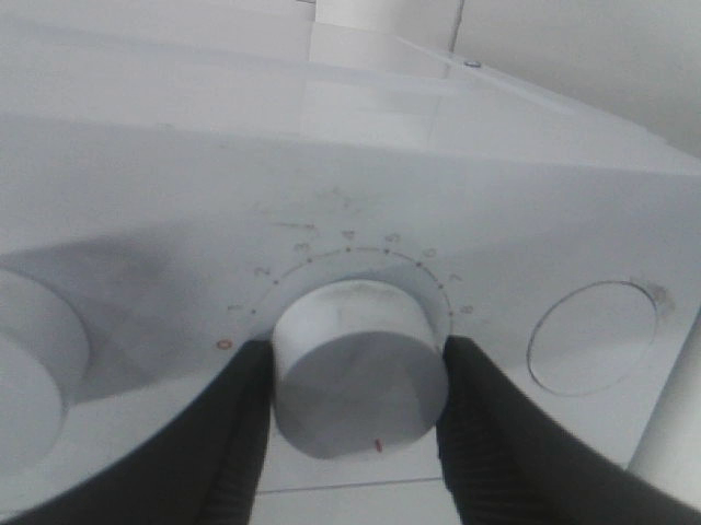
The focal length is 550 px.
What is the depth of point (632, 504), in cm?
6.4
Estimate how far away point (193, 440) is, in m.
0.078
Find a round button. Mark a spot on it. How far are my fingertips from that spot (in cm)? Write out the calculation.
Where the fingertips would meet: pixel (351, 383), depth ~ 12.0 cm
Round button: pixel (592, 338), depth ~ 13.2 cm
Ahead = object depth - fingertip depth = 13.2 - 12.0 = 1.2 cm
Right of the fingertips ~ 5.8 cm
Down from the fingertips ~ -0.8 cm
Straight-line distance = sqrt(ahead**2 + right**2 + down**2) = sqrt(1.2**2 + 5.8**2 + (-0.8)**2) = 6.0 cm
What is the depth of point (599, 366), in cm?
13.7
